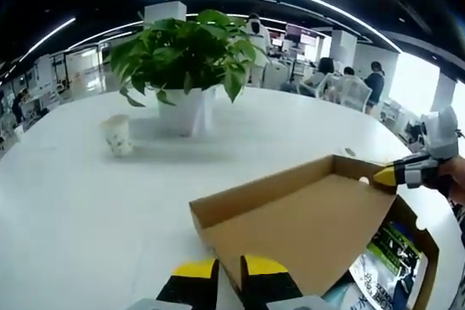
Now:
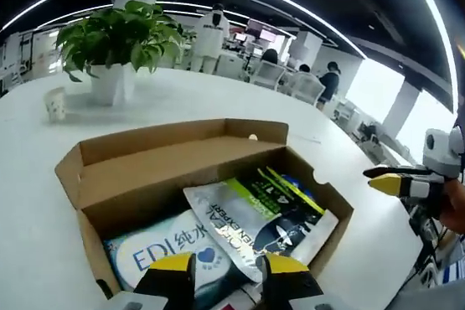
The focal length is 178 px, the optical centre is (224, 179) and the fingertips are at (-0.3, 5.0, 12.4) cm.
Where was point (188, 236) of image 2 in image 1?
[355, 309]
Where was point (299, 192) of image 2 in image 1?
[406, 239]
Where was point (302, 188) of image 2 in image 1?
[406, 235]
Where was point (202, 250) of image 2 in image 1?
out of view
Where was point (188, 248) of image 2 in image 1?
out of view
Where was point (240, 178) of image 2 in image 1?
[374, 239]
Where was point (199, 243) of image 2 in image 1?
out of view
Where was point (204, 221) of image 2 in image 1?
[364, 292]
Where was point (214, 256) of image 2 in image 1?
out of view
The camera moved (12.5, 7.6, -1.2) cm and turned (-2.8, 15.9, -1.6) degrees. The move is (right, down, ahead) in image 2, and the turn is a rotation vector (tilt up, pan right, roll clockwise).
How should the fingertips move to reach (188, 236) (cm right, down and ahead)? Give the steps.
In image 1: (355, 309)
Lens distortion: too large to triangulate
Depth: about 15.3 cm
Right of the camera: about -3.2 cm
Down from the camera: about 5.1 cm
From the fingertips = (right, down, depth) - fingertips = (-3.2, 5.1, 15.3) - (-0.3, 5.0, 12.4) = (-2.9, 0.1, 2.9) cm
If I closed now, would that point be between the fingertips? no
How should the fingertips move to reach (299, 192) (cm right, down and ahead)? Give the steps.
In image 1: (406, 239)
Lens distortion: too large to triangulate
Depth: about 24.2 cm
Right of the camera: about 10.9 cm
Down from the camera: about 1.8 cm
From the fingertips = (right, down, depth) - fingertips = (10.9, 1.8, 24.2) - (-0.3, 5.0, 12.4) = (11.2, -3.2, 11.8) cm
If I closed now, would that point be between the fingertips? no
